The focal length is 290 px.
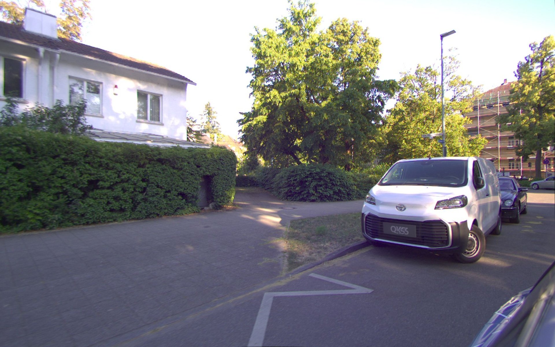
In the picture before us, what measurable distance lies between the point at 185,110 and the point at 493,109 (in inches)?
2404

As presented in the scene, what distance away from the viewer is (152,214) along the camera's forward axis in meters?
9.10

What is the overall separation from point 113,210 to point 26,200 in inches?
83.4

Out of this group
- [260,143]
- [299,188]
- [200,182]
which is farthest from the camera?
[260,143]

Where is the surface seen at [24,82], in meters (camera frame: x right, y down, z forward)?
(-9.14, -3.08, 10.53)

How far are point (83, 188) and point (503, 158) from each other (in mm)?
65983

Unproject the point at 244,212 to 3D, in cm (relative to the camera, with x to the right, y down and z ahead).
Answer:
(-103, 147, 1028)

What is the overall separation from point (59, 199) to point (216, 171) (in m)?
4.81

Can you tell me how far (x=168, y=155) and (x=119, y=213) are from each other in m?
2.27

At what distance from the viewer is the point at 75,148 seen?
7654mm

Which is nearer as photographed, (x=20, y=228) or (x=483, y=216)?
(x=483, y=216)

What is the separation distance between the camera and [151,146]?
31.4 ft

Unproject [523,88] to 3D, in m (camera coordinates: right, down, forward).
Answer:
(32.19, -10.07, 36.95)

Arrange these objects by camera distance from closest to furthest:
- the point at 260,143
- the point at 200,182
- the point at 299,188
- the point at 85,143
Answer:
the point at 85,143 < the point at 200,182 < the point at 299,188 < the point at 260,143

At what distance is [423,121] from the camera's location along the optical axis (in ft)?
84.3

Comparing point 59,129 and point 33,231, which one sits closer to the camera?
point 33,231

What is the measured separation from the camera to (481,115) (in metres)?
55.8

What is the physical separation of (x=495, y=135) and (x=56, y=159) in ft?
218

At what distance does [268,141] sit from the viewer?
18.3 meters

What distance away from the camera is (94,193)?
26.2ft

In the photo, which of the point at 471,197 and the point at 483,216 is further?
the point at 483,216

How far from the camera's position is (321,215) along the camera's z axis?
9.63 m

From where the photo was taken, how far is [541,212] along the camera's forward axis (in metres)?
10.8
